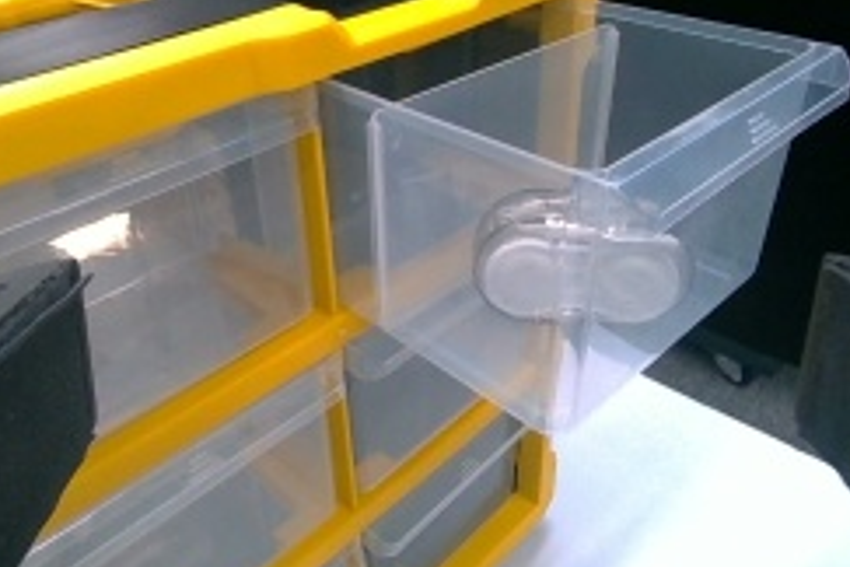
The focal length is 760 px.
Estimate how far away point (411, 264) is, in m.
0.219
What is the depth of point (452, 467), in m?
0.336
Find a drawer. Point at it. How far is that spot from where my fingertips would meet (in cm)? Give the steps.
Where the fingertips would meet: pixel (425, 292), depth ≈ 11.4 cm
Drawer: pixel (585, 204), depth ≈ 16.3 cm
Forward = object depth - fingertip depth = 16.3 - 11.4 = 4.9 cm
Right of the fingertips ≈ 3.9 cm
Down from the fingertips ≈ -1.5 cm
Straight-line distance = √(forward² + right² + down²) = √(4.9² + 3.9² + (-1.5)²) = 6.4 cm
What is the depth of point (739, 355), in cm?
138.0
